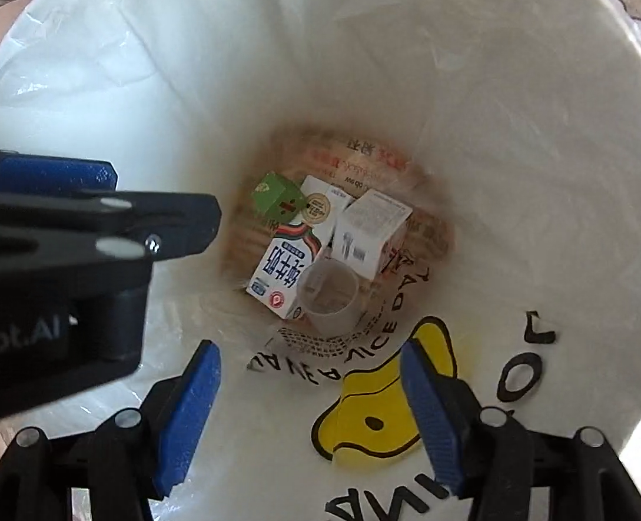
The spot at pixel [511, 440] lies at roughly 6.5 cm from the camera.
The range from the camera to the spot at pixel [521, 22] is 7.5 cm.
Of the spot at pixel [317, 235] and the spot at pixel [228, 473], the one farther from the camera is the spot at pixel [317, 235].
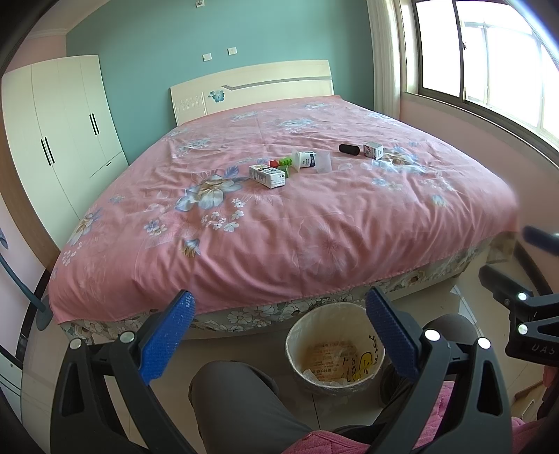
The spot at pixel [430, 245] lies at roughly 43.8 cm from the camera.
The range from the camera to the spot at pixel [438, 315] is 70.9 cm.
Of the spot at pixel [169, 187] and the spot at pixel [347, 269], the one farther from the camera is the spot at pixel [169, 187].
